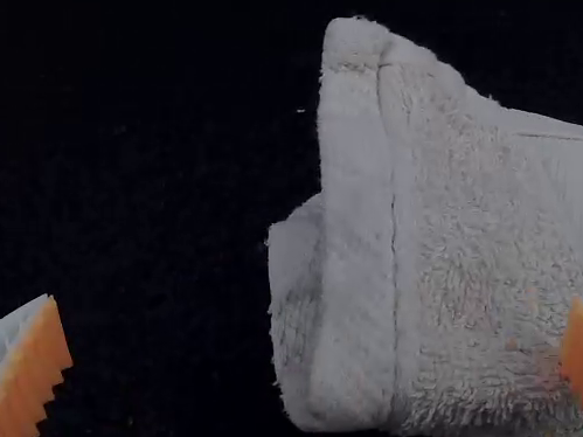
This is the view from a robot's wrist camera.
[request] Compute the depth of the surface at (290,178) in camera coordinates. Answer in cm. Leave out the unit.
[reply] 19.0
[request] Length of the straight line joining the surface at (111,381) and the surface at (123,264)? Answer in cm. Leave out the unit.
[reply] 3.5
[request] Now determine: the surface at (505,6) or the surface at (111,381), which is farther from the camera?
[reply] surface at (505,6)
